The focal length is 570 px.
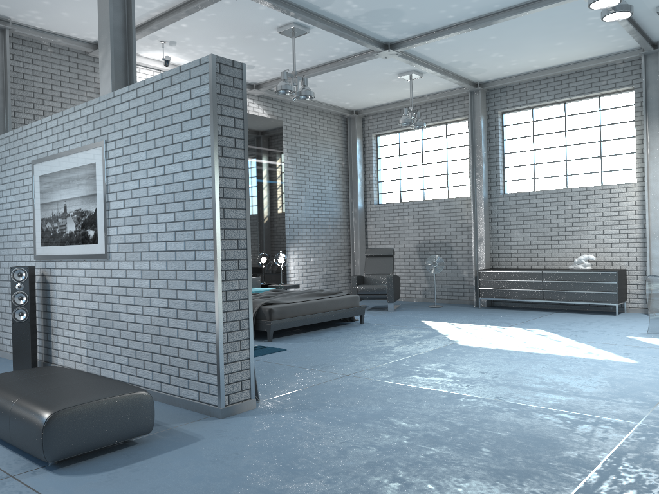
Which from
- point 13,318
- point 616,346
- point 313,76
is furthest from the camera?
point 313,76

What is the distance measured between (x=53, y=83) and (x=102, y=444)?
232 inches

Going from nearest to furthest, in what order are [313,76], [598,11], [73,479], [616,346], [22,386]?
[73,479] < [22,386] < [616,346] < [598,11] < [313,76]

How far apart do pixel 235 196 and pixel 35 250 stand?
293 centimetres

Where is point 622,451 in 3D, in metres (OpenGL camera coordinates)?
(1.60, -1.12, -3.12)

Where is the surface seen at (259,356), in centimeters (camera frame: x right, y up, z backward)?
(-75, -117, -612)

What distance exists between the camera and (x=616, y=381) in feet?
15.2

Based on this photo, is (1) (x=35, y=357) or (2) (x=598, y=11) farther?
(2) (x=598, y=11)

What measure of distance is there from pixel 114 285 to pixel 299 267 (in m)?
6.33

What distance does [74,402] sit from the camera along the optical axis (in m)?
3.16

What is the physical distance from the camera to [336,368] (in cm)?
539

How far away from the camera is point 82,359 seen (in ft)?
17.1

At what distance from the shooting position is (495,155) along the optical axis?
1026 cm

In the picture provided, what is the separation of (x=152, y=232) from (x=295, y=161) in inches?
267

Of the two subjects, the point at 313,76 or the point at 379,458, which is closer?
the point at 379,458

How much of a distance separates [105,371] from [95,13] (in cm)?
435

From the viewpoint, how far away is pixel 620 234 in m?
8.95

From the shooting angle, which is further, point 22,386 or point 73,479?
point 22,386

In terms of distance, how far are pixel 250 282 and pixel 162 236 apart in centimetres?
80

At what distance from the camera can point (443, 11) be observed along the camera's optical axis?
22.9 feet

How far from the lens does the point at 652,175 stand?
845 cm

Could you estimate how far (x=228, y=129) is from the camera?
13.1 feet

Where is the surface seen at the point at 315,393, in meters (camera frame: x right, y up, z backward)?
(-0.11, -1.16, -4.50)
